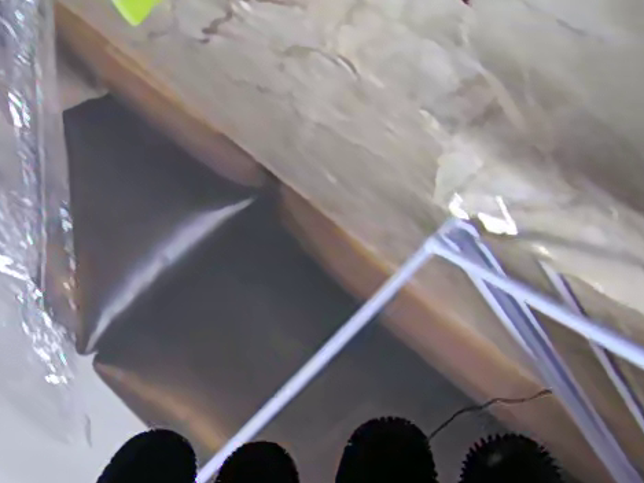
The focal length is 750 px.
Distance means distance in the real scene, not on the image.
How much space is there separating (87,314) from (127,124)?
0.19 m

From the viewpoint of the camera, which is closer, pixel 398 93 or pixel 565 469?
pixel 398 93

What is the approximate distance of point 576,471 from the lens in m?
0.50

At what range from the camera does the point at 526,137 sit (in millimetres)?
225

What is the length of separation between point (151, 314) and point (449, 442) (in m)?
0.25

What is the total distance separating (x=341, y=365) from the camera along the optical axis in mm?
553

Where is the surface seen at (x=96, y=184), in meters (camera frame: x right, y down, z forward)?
(-0.202, -0.051, 0.664)

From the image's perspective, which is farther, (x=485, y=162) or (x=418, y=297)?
(x=418, y=297)

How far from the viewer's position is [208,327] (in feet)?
1.91

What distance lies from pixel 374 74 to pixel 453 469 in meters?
0.32

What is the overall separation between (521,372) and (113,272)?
33.0cm

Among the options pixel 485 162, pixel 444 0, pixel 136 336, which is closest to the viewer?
pixel 444 0

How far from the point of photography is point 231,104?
52.0 cm

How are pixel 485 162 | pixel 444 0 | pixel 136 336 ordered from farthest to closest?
pixel 136 336, pixel 485 162, pixel 444 0

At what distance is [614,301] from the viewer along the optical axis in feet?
0.86

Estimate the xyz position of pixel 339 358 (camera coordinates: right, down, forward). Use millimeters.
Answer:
(12, 87, 555)

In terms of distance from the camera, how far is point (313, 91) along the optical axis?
35.0 centimetres

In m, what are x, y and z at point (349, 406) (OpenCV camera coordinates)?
(0.019, 0.119, 0.537)

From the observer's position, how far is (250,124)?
524 mm

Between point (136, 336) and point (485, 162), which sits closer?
point (485, 162)

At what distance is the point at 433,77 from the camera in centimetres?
23.8

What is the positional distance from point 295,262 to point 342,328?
67 mm

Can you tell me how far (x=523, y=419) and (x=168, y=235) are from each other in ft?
1.02
